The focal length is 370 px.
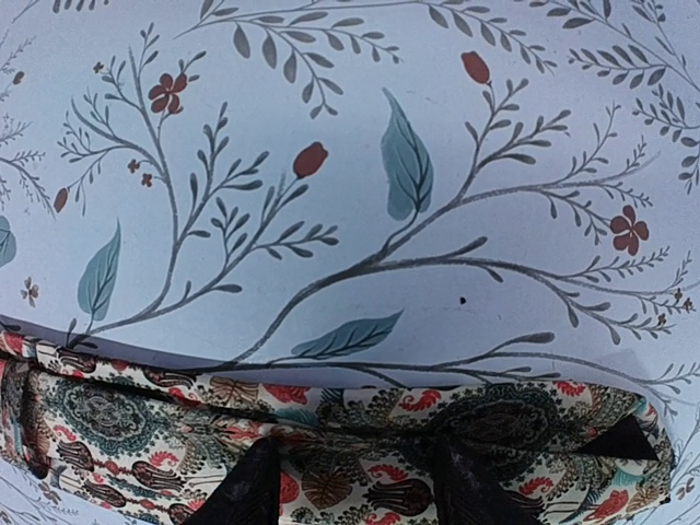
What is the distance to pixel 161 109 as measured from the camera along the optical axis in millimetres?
91

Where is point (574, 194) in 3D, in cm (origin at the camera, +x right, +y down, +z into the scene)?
(6.0, -1.8, 8.7)

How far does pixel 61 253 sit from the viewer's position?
9.7cm

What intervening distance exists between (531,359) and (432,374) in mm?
28

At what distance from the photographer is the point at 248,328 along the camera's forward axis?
9.6 centimetres

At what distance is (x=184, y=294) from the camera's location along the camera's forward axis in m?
0.096

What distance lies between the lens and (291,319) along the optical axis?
9.5 cm

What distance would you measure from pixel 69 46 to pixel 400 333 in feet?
0.478

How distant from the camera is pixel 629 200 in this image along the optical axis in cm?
8.7

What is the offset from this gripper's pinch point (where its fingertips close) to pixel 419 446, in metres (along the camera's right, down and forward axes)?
(0.017, -0.002, -0.002)

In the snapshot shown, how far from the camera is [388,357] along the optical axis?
94mm

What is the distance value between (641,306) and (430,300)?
6.9 cm

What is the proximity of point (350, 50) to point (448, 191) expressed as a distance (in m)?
0.045

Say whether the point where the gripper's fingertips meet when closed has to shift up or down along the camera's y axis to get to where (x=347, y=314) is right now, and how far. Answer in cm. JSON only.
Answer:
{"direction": "up", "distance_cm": 3.8}

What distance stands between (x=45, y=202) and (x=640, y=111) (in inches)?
7.61

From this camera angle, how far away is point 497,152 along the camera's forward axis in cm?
8.8

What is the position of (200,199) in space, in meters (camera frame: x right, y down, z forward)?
(-0.040, -0.016, 0.093)

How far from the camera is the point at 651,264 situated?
0.088 m

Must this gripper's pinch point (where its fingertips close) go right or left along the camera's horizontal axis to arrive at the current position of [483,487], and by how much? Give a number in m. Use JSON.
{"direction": "right", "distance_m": 0.026}

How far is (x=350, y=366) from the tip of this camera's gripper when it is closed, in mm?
24

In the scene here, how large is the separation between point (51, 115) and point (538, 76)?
0.154 meters

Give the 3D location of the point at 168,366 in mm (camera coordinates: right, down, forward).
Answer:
(-54, 32, 98)
